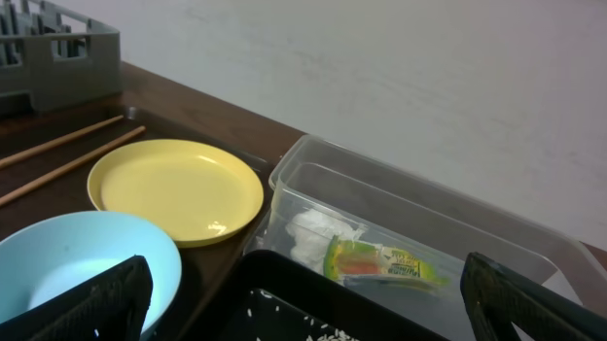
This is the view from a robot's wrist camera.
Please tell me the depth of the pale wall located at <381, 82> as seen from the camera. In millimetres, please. 552 millimetres.
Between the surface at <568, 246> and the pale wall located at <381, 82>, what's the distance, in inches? 13.8 inches.
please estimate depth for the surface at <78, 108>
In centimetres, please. 46.3 centimetres.
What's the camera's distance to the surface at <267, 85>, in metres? 0.609 metres.
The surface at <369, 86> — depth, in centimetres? 56.1 centimetres.
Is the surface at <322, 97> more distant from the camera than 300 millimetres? Yes.
